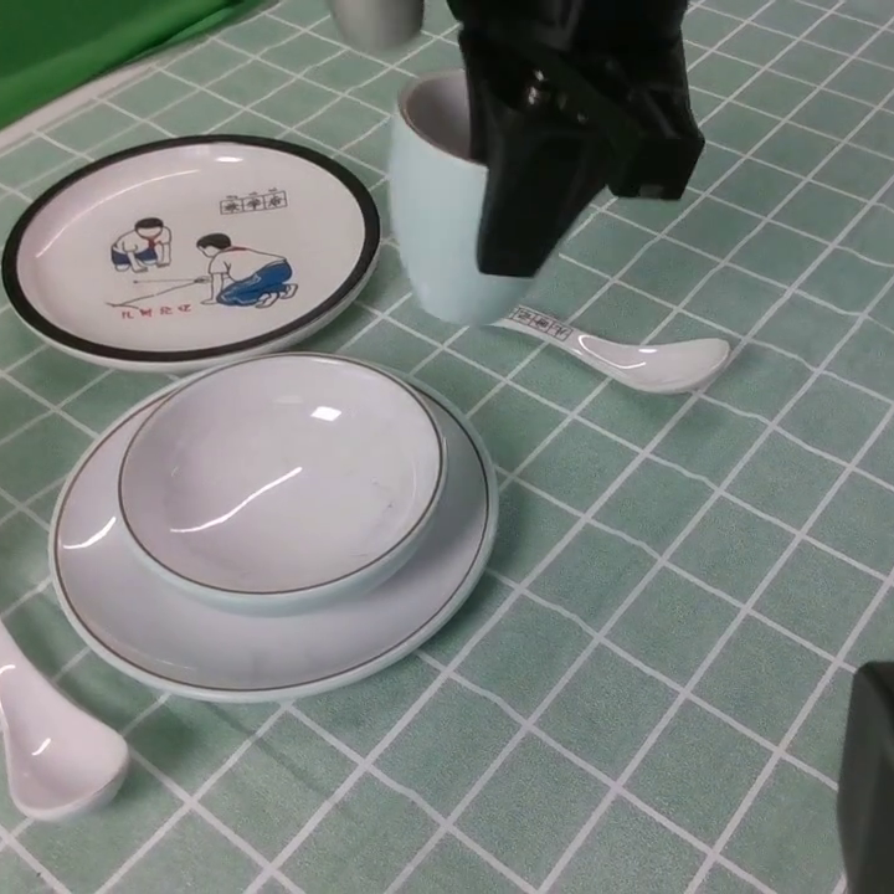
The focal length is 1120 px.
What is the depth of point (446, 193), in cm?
34.6
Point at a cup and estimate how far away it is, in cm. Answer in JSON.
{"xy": [435, 175], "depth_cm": 34.4}
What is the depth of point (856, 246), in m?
0.615
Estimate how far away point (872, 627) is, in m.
0.449
